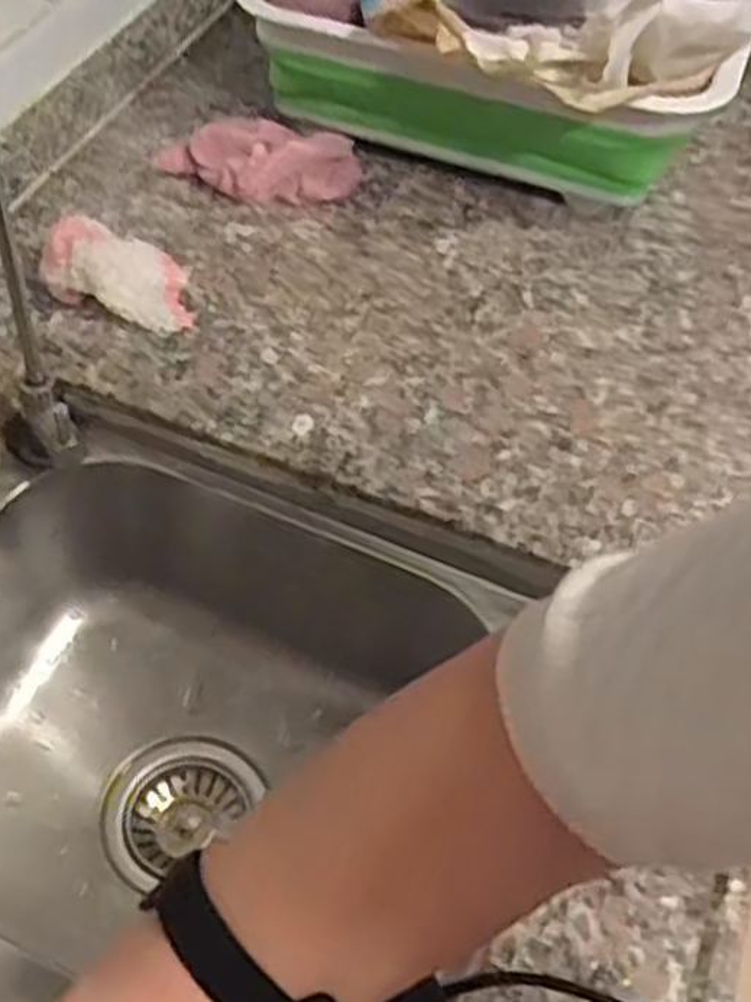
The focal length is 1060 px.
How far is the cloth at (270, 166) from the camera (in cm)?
80.6
